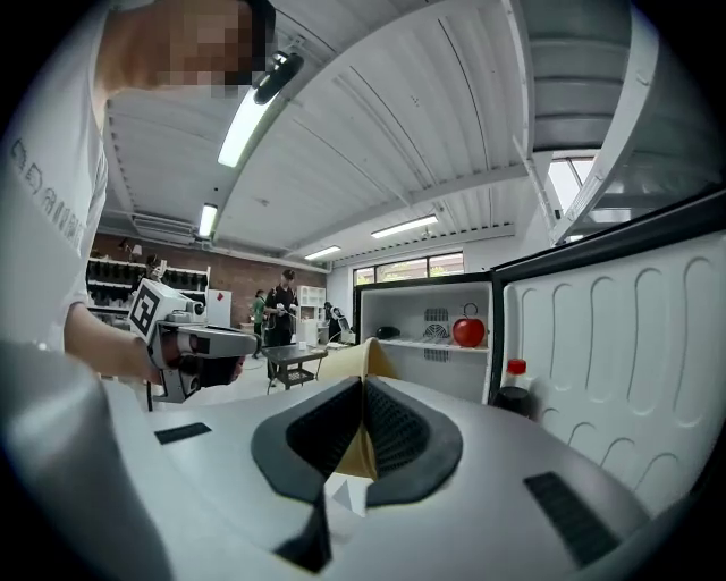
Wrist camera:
Q: Next: point (321,148) or the tan wall near (361,361), which is closer to the camera?
(A) point (321,148) (B) the tan wall near (361,361)
A: B
Q: What's the as-the-crow-flies distance from point (321,148) to the tan wall near (361,361)?
(A) 2.23 meters (B) 3.28 meters
A: A
Q: Point (462,228) — depth?
(A) 1.21 meters (B) 1.70 meters (C) 3.36 meters (D) 2.39 meters
A: C
Q: Work out which of point (309,211) and point (408,165) is closer to the camera.
(A) point (408,165) (B) point (309,211)
A: A
Q: How far away does point (481,361) sit from the point where this was shot?
(A) 0.24 meters (B) 0.48 meters
A: B
Q: Okay, point (421,280) versus point (339,233): which one's closer to the camera?
(A) point (339,233) (B) point (421,280)
A: B
